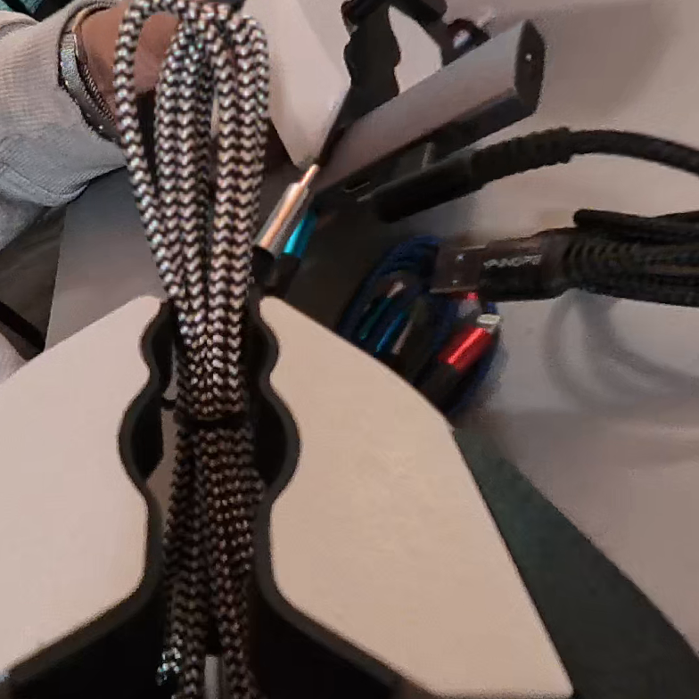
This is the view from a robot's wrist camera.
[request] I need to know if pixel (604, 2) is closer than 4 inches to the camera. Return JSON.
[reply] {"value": false}
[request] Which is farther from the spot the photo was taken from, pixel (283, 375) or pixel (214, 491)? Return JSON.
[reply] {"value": "pixel (214, 491)"}
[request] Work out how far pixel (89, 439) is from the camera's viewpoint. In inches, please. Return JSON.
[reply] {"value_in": 3.5}
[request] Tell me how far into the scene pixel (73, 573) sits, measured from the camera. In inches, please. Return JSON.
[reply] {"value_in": 2.8}
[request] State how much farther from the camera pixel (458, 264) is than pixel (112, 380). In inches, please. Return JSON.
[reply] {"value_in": 2.9}
